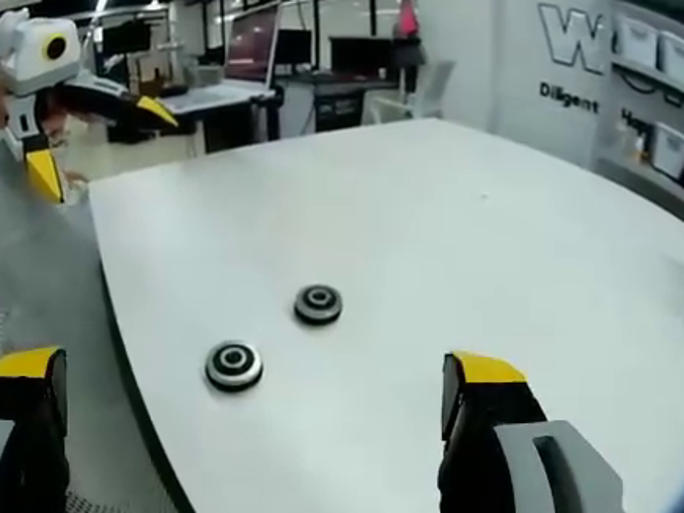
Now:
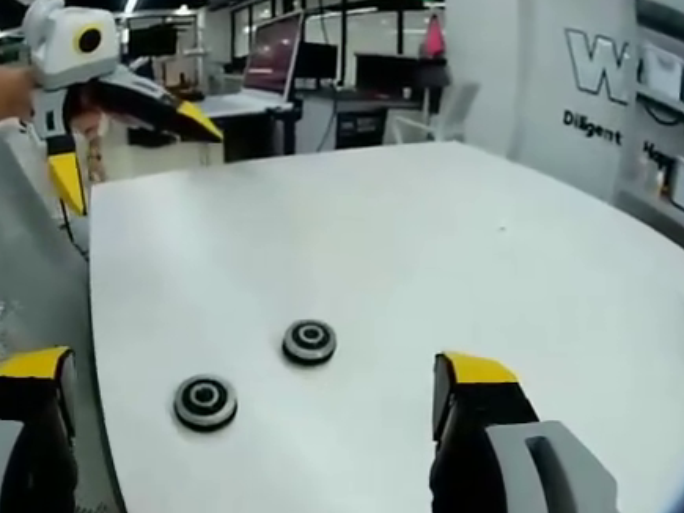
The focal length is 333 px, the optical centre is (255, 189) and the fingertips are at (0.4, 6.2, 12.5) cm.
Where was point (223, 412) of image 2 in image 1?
[251, 372]
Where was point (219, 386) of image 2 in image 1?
[246, 349]
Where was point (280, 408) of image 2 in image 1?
[297, 368]
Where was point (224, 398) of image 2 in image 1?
[251, 360]
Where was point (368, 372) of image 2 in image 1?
[373, 328]
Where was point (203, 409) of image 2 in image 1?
[233, 370]
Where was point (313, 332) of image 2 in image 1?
[321, 295]
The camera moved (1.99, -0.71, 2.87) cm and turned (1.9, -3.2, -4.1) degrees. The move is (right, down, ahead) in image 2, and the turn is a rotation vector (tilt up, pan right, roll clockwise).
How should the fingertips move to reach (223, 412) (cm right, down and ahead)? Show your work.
In image 1: (251, 372)
Lens distortion: too large to triangulate
Estimated depth ~ 17.9 cm
Right of the camera ~ -2.0 cm
Down from the camera ~ 14.3 cm
From the fingertips = (right, down, depth) - fingertips = (-2.0, 14.3, 17.9) - (0.4, 6.2, 12.5) = (-2.4, 8.1, 5.4) cm
Would the fingertips close on that exact spot? no
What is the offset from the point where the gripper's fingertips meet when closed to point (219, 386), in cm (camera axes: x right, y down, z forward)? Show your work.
In image 1: (246, 349)
Lens distortion: large, but it has little effect on this depth
With the camera's turn undone = (246, 349) rotated by (-1.9, 3.2, 4.1) degrees = (253, 362)
Shift in x = 253 - 219 = 34 px
Pixels from centre = 253 - 255 = -2 px
Depth = (focal length * move right - pixels from centre * move ahead) / shift = (333 * 1.99 - (-2) * 2.87) / 34 = (662.67 - (-5.74)) / 34 = 668.41 / 34 = 19.7 cm
Right of the camera ~ -2.5 cm
Down from the camera ~ 13.3 cm
From the fingertips = (right, down, depth) - fingertips = (-2.5, 13.3, 19.7) - (0.4, 6.2, 12.5) = (-2.9, 7.1, 7.2) cm
Would the fingertips close on that exact spot? no
